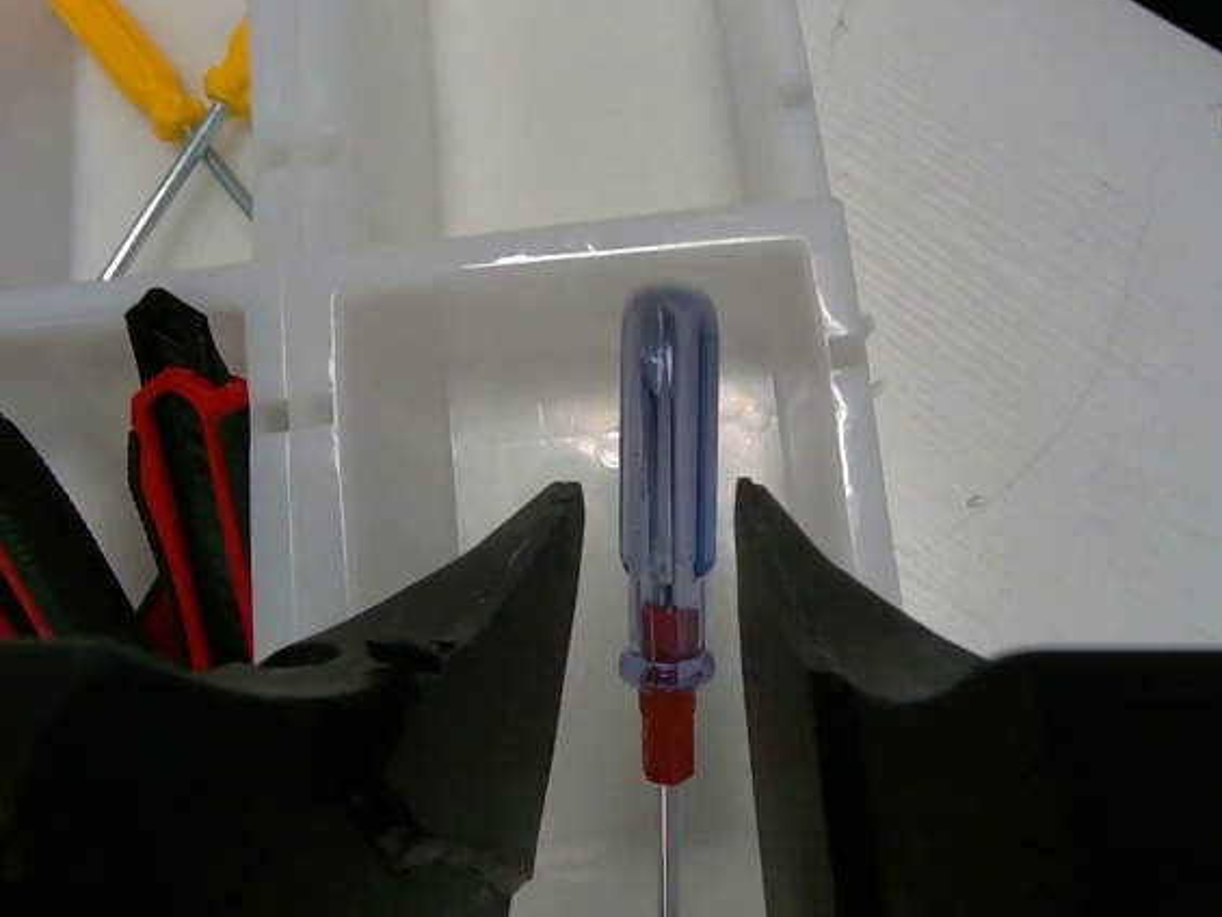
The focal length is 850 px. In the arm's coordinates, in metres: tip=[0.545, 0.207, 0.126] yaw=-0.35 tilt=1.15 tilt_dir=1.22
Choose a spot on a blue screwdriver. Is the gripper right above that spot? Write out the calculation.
Blue screwdriver: at (667, 442)
Spot straight below the gripper: (656, 505)
Gap right in the image ~ 0.001 m
Gap up in the image ~ 0.008 m
Image right, in the arm's axes = (cos(yaw), sin(yaw)) = (cos(-0.35), sin(-0.35)) = (0.939, -0.343)
Image up, in the arm's axes = (-sin(yaw), cos(yaw)) = (0.343, 0.939)
Move = gap right * image right + gap up * image up = 0.001 * (0.939, -0.343) + 0.008 * (0.343, 0.939) = (0.004, 0.007) m
New position = tip + move = (0.545, 0.207) + (0.004, 0.007) = (0.549, 0.214) m
Distance to move = sqrt(0.004**2 + 0.007**2) = 0.008 m
Lined up (within 0.02 m)? 0.008 < 0.02, so yes
